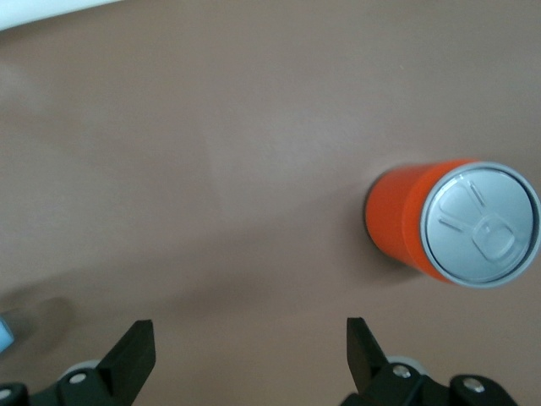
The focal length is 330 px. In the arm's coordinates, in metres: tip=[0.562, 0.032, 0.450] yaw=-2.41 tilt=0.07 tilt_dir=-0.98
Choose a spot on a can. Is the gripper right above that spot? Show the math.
Can: at (456, 222)
Spot straight below the gripper: (262, 225)
Error right in the image ≈ 0.257 m
Error up in the image ≈ 0.022 m
Image right, in the arm's axes = (cos(yaw), sin(yaw)) = (cos(-2.41), sin(-2.41)) = (-0.744, -0.668)
Image up, in the arm's axes = (-sin(yaw), cos(yaw)) = (0.668, -0.744)
Move = error right × image right + error up × image up = 0.257 × (-0.744, -0.668) + 0.022 × (0.668, -0.744) = (-0.177, -0.188) m
Goal = tip + move = (0.562, 0.032) + (-0.177, -0.188) = (0.385, -0.156) m
Distance to move = √((-0.177)² + (-0.188)²) = 0.258 m
Lined up (within 0.02 m)? 0.258 ≥ 0.02, so no
